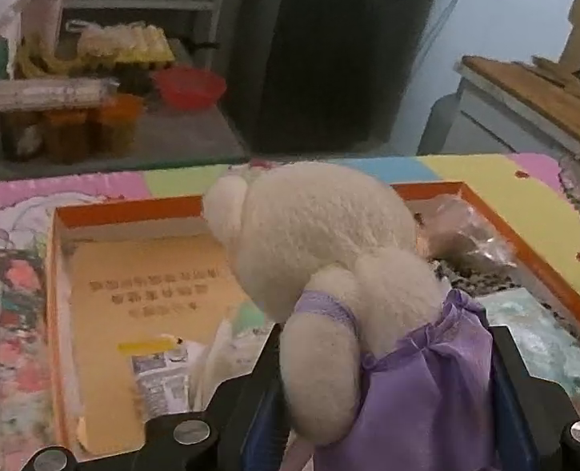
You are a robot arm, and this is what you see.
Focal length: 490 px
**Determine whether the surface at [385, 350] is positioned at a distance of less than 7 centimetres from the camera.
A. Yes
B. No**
B.

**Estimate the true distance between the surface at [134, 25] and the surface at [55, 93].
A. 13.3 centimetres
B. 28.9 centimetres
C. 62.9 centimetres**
C.

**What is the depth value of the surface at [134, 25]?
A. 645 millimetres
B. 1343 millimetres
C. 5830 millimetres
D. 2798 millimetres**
B.

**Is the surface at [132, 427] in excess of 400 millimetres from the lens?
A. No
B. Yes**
A.

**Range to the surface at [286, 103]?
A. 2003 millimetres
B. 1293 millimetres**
A.

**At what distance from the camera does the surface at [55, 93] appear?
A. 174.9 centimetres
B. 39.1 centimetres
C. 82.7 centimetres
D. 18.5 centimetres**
C.

